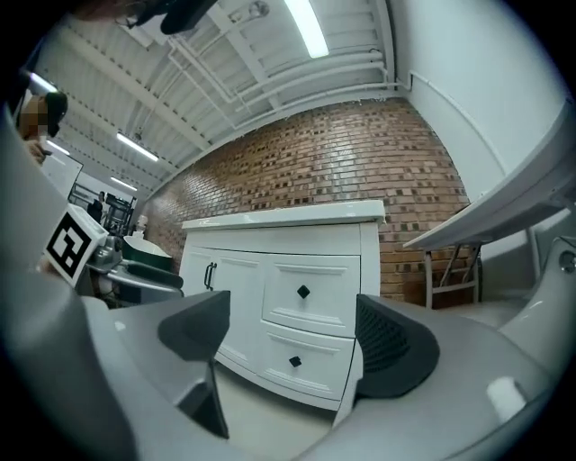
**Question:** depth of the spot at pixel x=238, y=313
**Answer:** About 0.431 meters

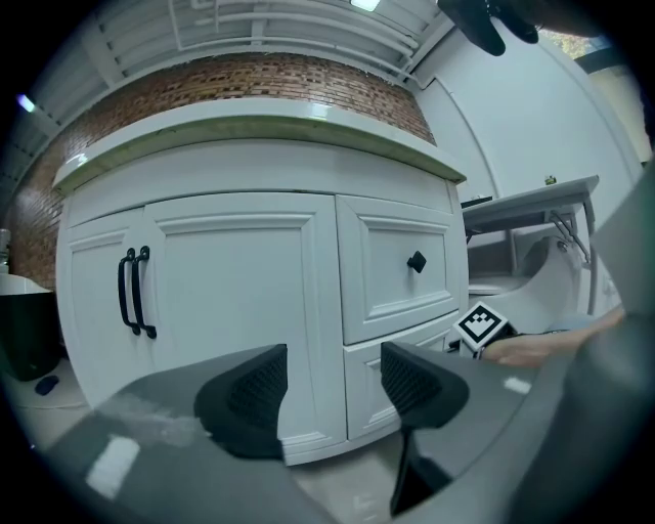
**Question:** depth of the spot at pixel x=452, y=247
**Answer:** About 0.287 meters

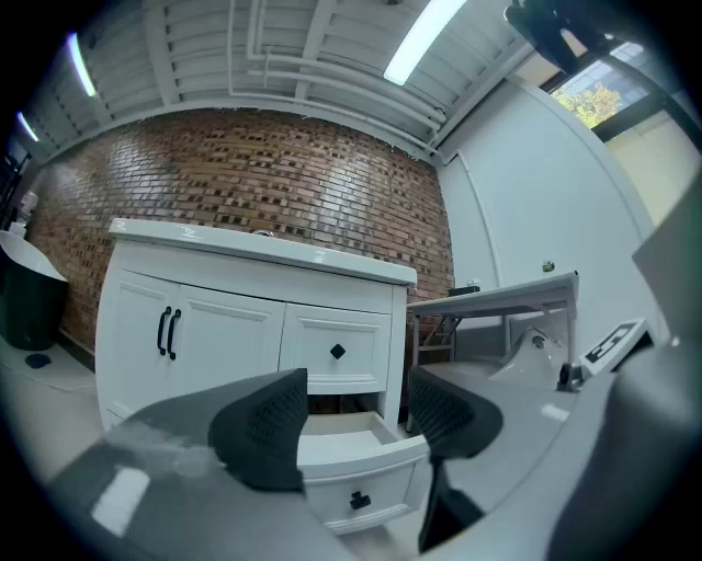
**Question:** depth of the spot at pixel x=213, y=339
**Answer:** About 0.309 meters

